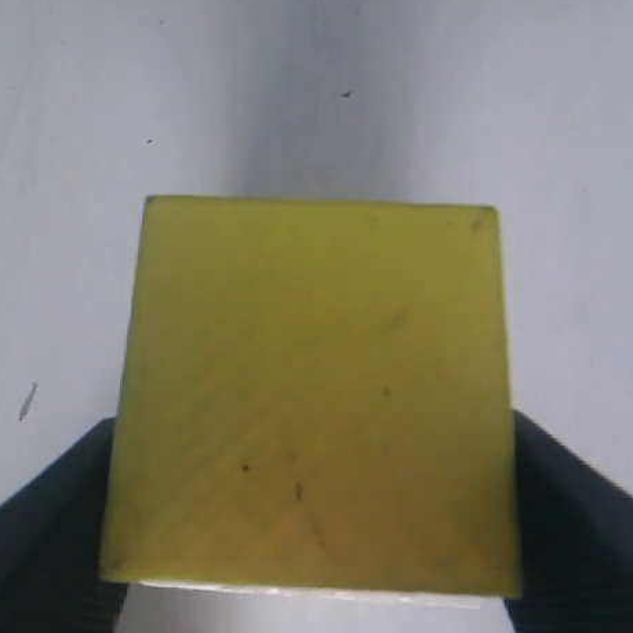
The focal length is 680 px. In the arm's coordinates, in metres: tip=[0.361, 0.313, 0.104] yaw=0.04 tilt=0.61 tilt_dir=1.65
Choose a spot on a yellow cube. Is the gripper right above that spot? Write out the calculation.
Yellow cube: pixel (313, 425)
Going straight down, the gripper lands at: (310, 466)
Offset right in the picture ≈ 0.000 m
Offset up in the picture ≈ 0.007 m
Picture right, in the arm's axes = (cos(yaw), sin(yaw)) = (cos(0.04), sin(0.04)) = (0.999, 0.040)
Picture up, in the arm's axes = (-sin(yaw), cos(yaw)) = (-0.040, 0.999)
Move = offset right · picture right + offset up · picture up = 0.000 · (0.999, 0.040) + 0.007 · (-0.040, 0.999) = (0.000, 0.007) m
Goal = tip + move = (0.361, 0.313) + (0.000, 0.007) = (0.361, 0.320) m
Distance to move = √(0.000² + 0.007²) = 0.007 m
Lined up (within 0.02 m)? 0.007 < 0.02, so yes
